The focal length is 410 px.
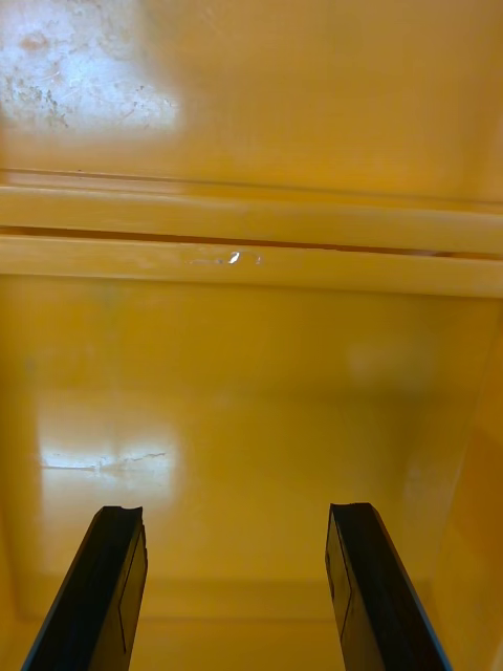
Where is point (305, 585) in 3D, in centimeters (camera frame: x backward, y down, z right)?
(-29.7, 19.0, 4.7)

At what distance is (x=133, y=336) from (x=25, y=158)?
0.344 feet

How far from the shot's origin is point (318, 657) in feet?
0.977

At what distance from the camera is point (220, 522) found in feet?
0.911

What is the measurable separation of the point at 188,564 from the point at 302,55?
31.8 cm

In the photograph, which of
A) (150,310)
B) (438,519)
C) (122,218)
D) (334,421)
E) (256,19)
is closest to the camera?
(122,218)

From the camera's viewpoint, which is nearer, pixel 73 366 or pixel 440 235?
pixel 440 235

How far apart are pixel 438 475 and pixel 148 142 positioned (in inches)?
10.48

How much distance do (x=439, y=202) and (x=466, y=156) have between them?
2.5 cm

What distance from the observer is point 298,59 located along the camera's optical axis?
191 mm

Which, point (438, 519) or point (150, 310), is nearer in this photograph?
point (150, 310)

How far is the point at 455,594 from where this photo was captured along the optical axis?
0.275 meters

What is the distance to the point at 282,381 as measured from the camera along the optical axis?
9.62 inches

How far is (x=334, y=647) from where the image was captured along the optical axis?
0.302m

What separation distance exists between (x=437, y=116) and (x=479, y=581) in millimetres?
272

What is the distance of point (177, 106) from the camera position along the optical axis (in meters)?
0.197

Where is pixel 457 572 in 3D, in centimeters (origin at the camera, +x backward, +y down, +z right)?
(-27.2, 16.6, 14.5)

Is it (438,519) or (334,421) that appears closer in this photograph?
(334,421)

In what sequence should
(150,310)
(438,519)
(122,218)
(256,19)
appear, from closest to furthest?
(122,218)
(256,19)
(150,310)
(438,519)

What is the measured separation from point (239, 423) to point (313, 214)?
0.146 meters

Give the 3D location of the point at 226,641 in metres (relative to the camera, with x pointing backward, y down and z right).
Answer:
(-0.300, 0.233, -0.011)

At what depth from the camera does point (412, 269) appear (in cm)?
15.8

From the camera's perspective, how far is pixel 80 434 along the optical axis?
10.00 inches
